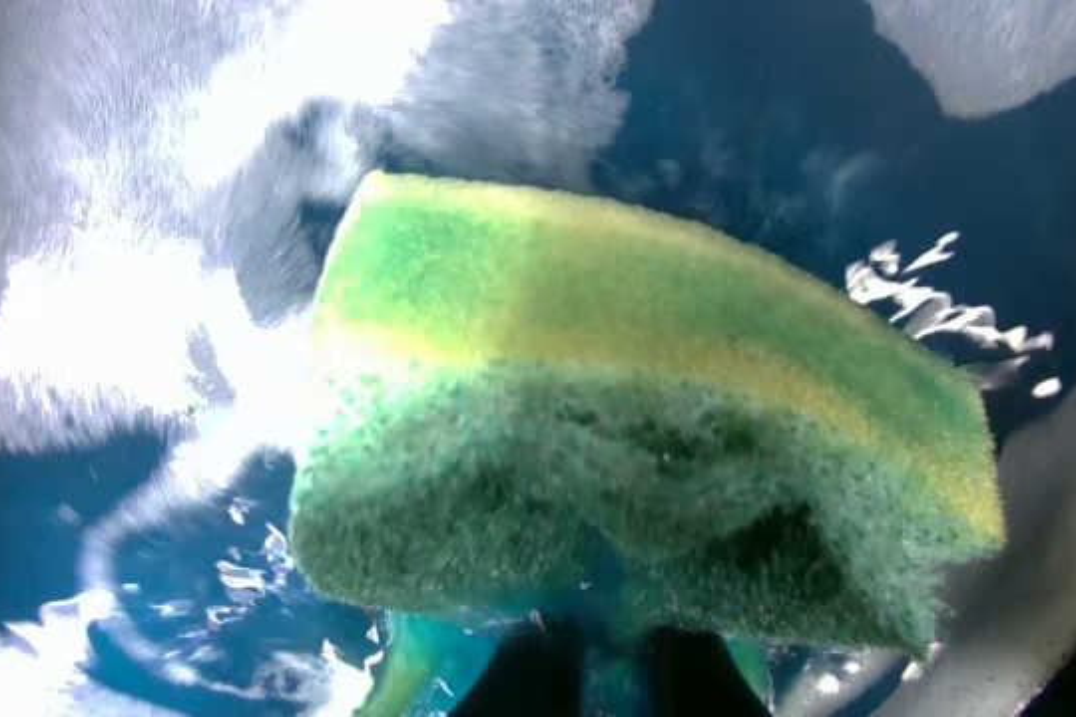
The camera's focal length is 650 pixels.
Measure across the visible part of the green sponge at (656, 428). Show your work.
Real size ≈ 4.3 cm
Edges: (635, 627), (680, 219)
Size in pixels = √((680 - 635)² + (627 - 219)²) = 410 px
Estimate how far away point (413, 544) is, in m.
0.064
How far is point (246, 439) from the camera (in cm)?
8.5
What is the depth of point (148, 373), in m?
0.081
